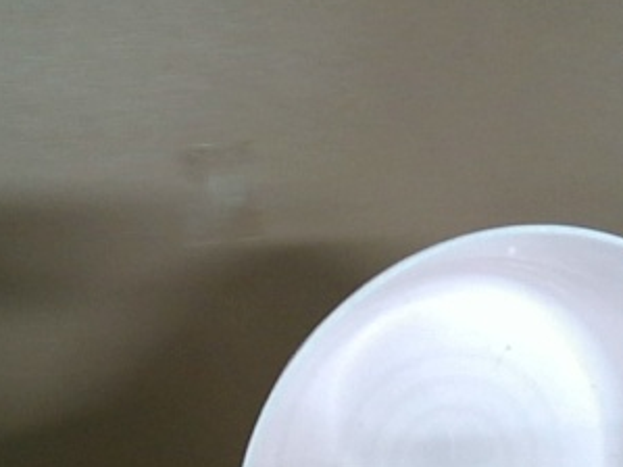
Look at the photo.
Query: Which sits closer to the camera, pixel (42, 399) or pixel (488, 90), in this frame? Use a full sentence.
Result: From the camera's viewpoint, the closer of pixel (42, 399) and pixel (488, 90) is pixel (42, 399).
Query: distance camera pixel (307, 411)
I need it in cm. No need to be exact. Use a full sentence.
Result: From the look of it, pixel (307, 411) is 19 cm from the camera.
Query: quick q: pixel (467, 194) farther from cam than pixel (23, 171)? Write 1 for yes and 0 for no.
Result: 1
